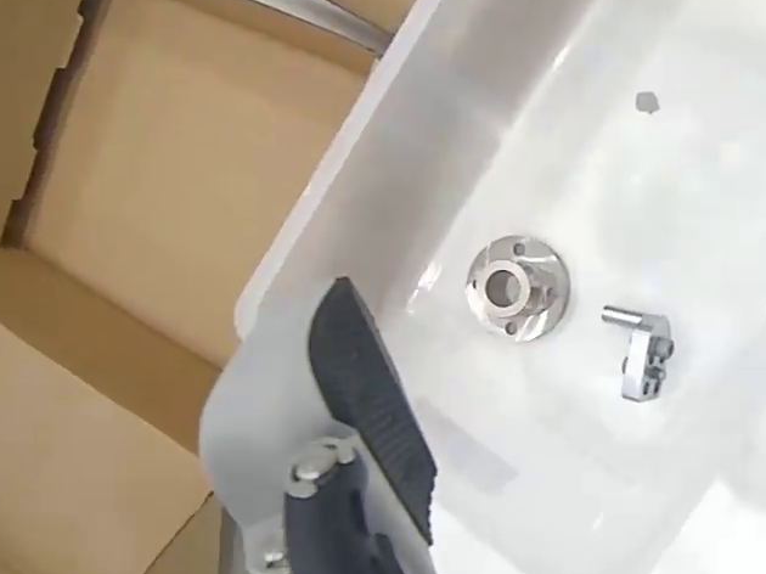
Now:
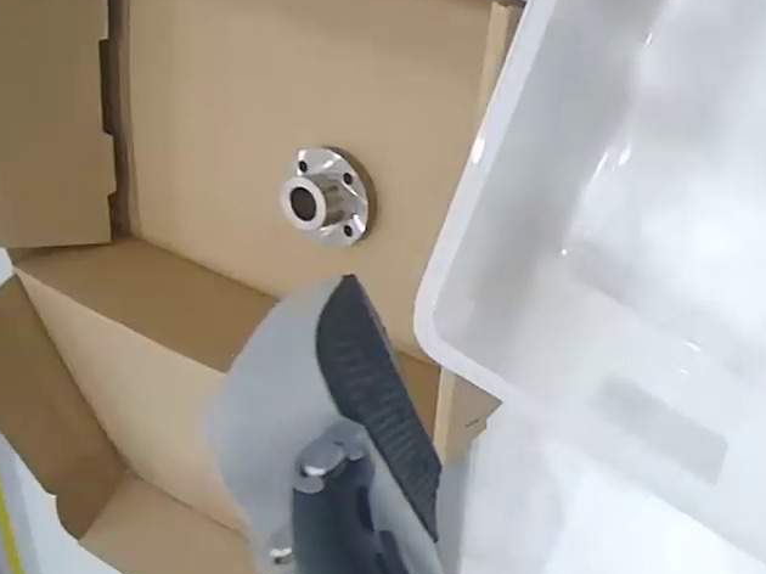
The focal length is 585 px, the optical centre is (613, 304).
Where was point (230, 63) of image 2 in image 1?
[166, 100]
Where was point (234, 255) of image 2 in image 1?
[114, 269]
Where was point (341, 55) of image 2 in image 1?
[262, 105]
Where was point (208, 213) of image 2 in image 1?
[103, 227]
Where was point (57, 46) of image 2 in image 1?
[19, 63]
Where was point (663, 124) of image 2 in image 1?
[514, 192]
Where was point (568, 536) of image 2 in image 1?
out of view
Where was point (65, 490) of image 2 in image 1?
out of view
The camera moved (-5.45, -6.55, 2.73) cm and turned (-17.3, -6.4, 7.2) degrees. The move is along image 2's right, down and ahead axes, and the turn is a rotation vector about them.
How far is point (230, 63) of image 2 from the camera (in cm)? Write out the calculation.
Match in image 1: (166, 100)
Lens distortion: too large to triangulate
Depth ≈ 29.8 cm
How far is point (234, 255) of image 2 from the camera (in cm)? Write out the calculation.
Match in image 1: (114, 269)
Lens distortion: too large to triangulate
Depth ≈ 34.7 cm
